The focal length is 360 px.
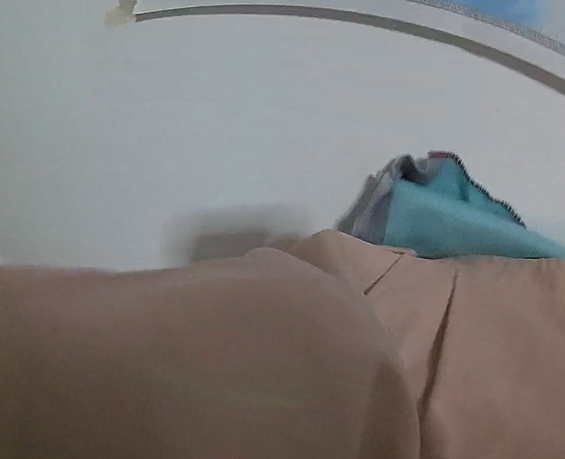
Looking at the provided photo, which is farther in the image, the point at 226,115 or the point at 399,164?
the point at 226,115

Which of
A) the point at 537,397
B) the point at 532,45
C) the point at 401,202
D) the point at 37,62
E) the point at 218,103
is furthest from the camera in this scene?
the point at 37,62

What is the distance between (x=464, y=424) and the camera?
8.1 cm

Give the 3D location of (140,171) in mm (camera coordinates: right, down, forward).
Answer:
(-120, -54, 296)

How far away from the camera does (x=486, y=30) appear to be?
0.485 feet

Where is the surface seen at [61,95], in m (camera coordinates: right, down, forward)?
(-0.206, -0.138, 0.285)

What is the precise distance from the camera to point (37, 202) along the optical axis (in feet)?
1.287

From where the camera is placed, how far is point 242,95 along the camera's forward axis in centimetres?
22.8

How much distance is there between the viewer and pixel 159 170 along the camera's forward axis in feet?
0.943

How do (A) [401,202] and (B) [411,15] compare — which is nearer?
(B) [411,15]

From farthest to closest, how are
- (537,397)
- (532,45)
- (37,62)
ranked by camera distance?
1. (37,62)
2. (532,45)
3. (537,397)

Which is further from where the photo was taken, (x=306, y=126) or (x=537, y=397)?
(x=306, y=126)

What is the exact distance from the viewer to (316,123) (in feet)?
0.718

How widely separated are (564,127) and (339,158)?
0.457ft

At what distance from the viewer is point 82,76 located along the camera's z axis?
0.869 feet

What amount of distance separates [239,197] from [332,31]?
0.138 meters

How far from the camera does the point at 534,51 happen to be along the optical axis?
141 mm

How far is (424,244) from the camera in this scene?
19.7 centimetres

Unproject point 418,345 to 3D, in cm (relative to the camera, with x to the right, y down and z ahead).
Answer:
(4.6, 3.7, 11.1)

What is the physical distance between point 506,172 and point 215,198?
205 mm

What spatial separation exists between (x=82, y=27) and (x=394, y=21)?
0.240m

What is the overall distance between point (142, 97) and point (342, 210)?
17.4 cm

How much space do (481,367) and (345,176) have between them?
0.153 meters
